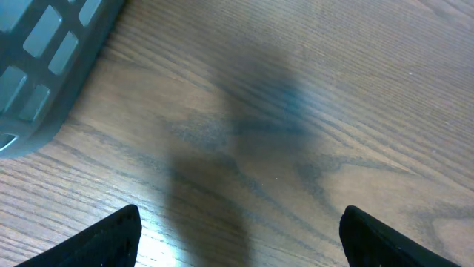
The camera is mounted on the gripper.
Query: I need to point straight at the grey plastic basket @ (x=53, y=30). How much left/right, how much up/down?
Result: left 0.101 m / up 0.066 m
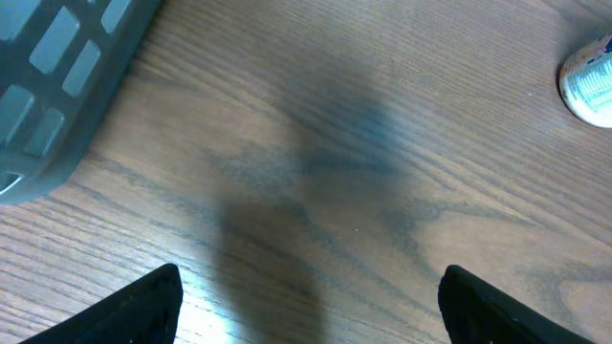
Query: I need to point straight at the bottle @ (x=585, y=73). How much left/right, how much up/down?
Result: right 0.202 m / up 0.039 m
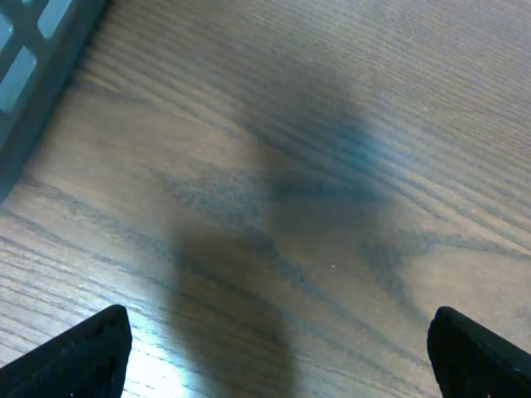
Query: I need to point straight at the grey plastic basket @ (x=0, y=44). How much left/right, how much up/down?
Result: left 0.101 m / up 0.066 m
